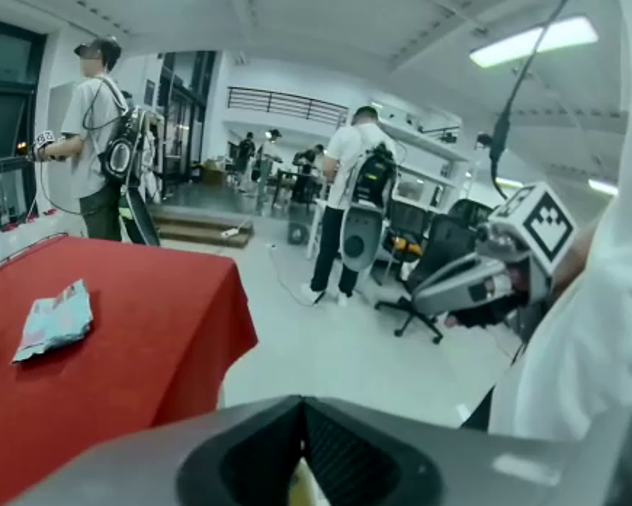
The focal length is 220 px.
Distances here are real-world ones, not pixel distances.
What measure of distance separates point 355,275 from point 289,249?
1.33 meters

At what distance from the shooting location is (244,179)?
458.1cm

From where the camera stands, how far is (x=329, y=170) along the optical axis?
1.57 meters

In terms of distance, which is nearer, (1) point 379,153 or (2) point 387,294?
(1) point 379,153

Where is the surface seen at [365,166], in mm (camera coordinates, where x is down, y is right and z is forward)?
(-575, 327, 1431)

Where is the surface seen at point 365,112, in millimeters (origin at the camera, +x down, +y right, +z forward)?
(-1078, 383, 1570)

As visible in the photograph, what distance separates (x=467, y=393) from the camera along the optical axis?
1.19 metres

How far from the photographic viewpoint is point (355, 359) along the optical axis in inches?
51.88

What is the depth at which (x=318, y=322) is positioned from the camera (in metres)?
1.61

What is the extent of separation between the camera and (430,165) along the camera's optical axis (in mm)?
3298

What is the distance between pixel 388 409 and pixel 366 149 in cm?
163.3

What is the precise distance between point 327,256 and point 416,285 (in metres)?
0.72

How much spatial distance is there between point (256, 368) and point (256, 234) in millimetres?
2354

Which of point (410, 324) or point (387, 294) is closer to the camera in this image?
point (410, 324)

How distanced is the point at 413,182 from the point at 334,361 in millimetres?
2792

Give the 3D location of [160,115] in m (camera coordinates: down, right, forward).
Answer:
(-2.496, -2.590, 3.038)

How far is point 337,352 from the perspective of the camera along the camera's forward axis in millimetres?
1347

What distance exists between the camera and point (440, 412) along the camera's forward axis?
1.02 meters

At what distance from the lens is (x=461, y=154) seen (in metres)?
2.70

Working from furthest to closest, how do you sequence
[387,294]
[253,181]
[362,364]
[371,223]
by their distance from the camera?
1. [253,181]
2. [387,294]
3. [371,223]
4. [362,364]

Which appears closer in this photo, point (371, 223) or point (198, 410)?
point (198, 410)

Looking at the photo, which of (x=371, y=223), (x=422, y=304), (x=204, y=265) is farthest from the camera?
(x=371, y=223)

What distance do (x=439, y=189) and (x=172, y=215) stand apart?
3.97 m
